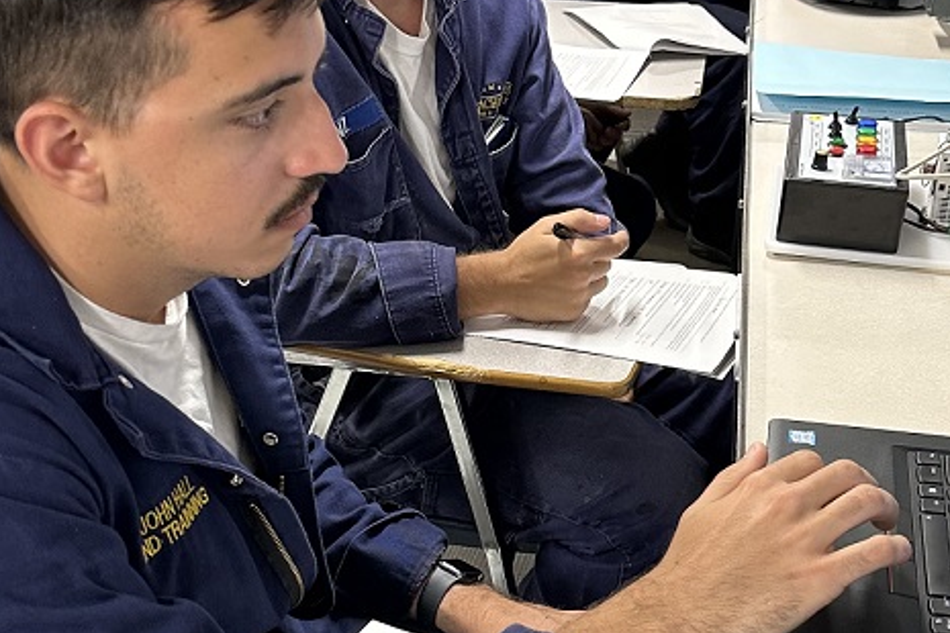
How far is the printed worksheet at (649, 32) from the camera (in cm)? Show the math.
Edge pixels: (552, 3), (746, 48)
Physical size ≈ 37.4 cm
Apparent size = sqrt((746 - 552)^2 + (48 - 3)^2) = 199 px
Focal length ≈ 1510 px
Distance from the camera = focal length * physical size / apparent size = 1510 * 37.4 / 199 = 283.8 cm
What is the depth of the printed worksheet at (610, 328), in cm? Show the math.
Edge pixels: (470, 324), (728, 368)
Physical size ≈ 31.0 cm
Apparent size = sqrt((728 - 470)^2 + (368 - 324)^2) = 262 px
Distance from the camera = focal length * physical size / apparent size = 1510 * 31.0 / 262 = 178.7 cm
